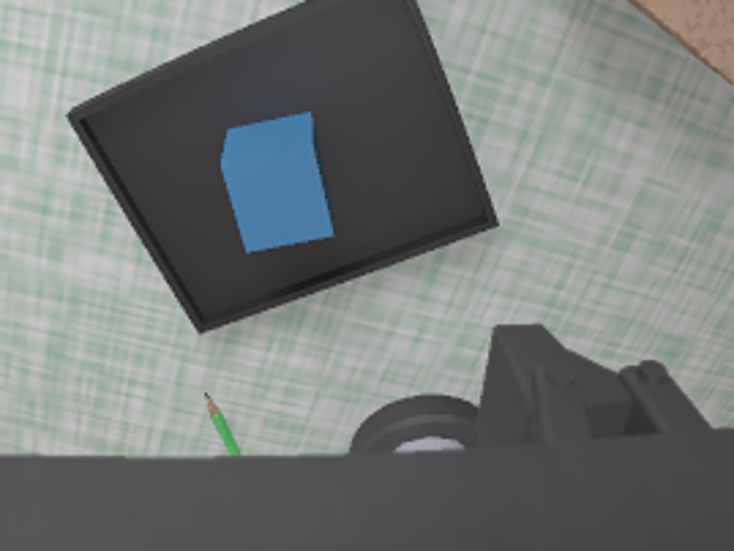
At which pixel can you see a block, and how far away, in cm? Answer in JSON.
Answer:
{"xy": [276, 181], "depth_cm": 33.0}

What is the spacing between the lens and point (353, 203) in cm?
38.2

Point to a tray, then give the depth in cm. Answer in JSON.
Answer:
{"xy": [364, 135], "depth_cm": 36.4}

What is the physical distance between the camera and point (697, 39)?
29.9 cm

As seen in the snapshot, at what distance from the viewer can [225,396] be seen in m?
0.446

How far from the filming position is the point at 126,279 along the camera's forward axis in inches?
15.72

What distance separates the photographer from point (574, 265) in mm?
415

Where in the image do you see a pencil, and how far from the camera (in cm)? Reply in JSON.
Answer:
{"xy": [222, 426], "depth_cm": 44.9}
